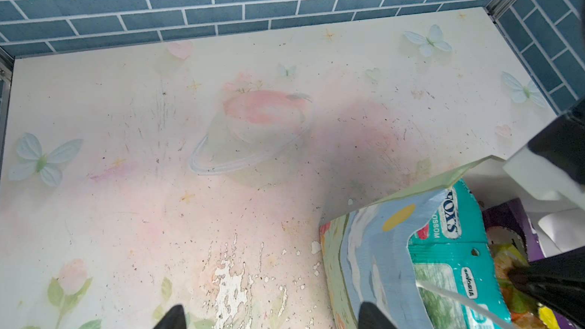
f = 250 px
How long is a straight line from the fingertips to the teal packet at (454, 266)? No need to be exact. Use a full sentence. Measured from the fingertips, the teal packet at (454, 266) is 19 cm away.
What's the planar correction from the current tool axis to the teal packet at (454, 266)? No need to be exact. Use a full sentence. To line the gripper up with the teal packet at (454, 266) in its own frame, it should move 15 cm right and 7 cm down.
